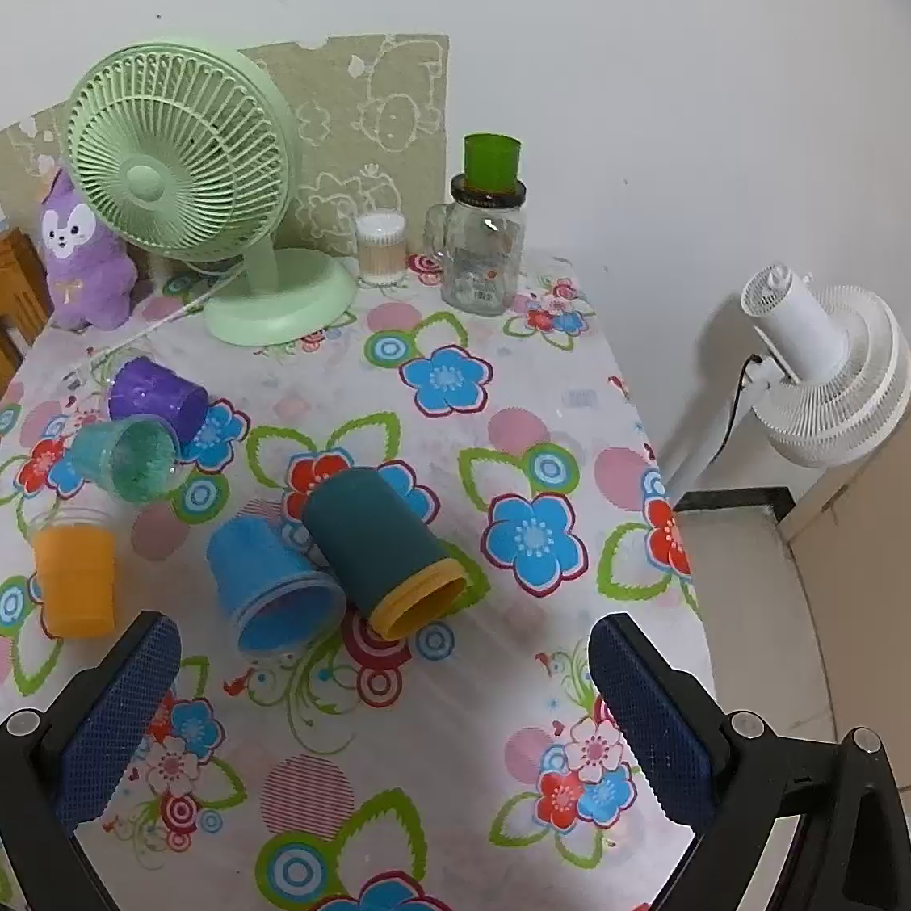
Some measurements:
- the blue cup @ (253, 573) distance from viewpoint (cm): 27.4
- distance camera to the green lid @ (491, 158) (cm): 36.3
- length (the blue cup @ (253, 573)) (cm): 9.5
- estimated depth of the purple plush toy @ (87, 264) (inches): 18.3
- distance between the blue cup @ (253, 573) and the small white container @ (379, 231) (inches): 15.2
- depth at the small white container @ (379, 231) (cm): 48.5
